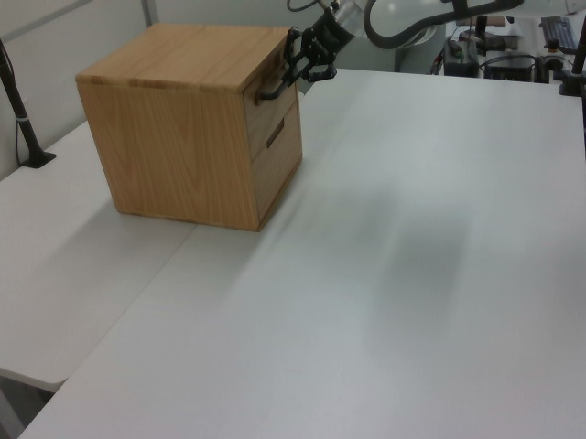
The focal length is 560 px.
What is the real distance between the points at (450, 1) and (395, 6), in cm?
8.6
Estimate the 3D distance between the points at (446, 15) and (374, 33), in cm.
12.0
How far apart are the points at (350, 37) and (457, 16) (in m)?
0.253
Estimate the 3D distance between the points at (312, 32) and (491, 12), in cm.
35.1
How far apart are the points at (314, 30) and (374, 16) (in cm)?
19.0
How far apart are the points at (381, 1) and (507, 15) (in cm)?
20.2
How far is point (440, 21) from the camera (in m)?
0.899
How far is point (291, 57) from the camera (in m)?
1.154
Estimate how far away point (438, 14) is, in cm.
89.6
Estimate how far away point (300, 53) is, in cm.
113.4
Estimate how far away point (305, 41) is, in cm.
112.3
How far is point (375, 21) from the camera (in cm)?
92.9
